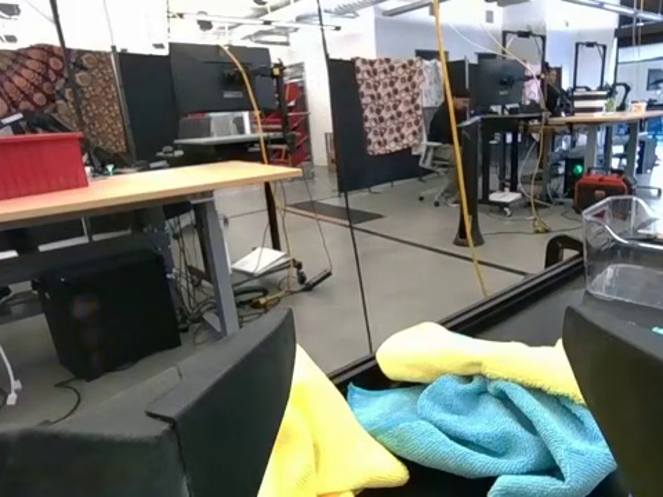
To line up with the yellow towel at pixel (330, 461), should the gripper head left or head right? Left.
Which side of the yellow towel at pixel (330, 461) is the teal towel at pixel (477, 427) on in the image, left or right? Right.
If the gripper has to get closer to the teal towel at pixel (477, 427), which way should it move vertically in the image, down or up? Down.
